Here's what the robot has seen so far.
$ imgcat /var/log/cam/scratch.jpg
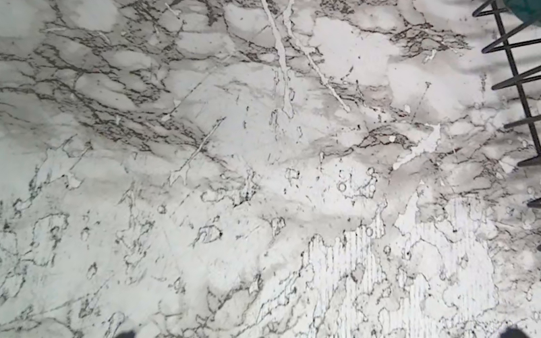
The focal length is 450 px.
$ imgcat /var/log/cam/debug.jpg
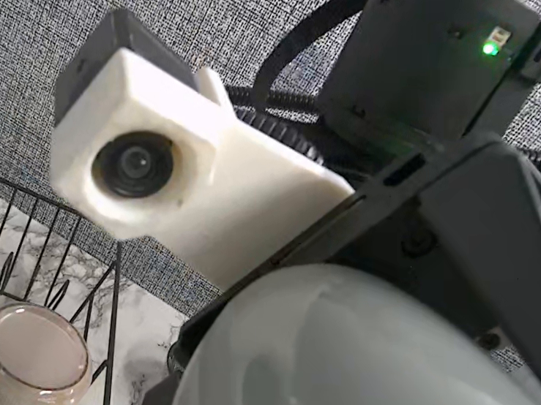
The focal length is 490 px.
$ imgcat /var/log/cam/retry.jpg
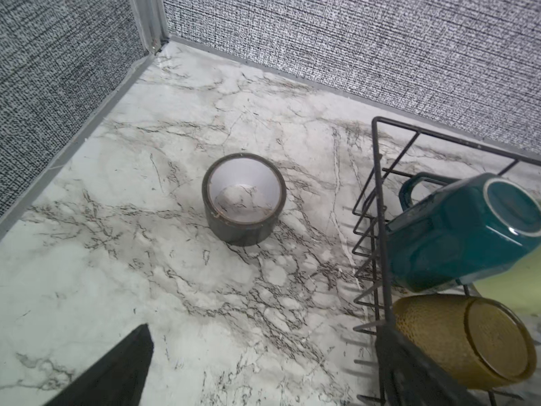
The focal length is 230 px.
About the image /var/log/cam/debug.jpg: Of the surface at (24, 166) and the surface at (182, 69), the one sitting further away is the surface at (24, 166).
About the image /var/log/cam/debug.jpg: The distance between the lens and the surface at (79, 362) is 302mm.
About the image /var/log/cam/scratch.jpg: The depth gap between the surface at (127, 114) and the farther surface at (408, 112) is 46mm.
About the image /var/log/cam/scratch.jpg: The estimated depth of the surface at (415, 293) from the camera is 289mm.
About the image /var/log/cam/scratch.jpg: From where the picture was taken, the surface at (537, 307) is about 311mm away.
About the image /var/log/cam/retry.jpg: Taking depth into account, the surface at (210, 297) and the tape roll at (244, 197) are 121mm apart.
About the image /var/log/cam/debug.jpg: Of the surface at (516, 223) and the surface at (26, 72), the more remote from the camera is the surface at (26, 72).
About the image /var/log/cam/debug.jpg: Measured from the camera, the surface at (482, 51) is 193mm away.
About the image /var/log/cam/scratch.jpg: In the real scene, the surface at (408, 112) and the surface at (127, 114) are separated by 178mm, point to point.
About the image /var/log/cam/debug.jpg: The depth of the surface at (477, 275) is 110mm.
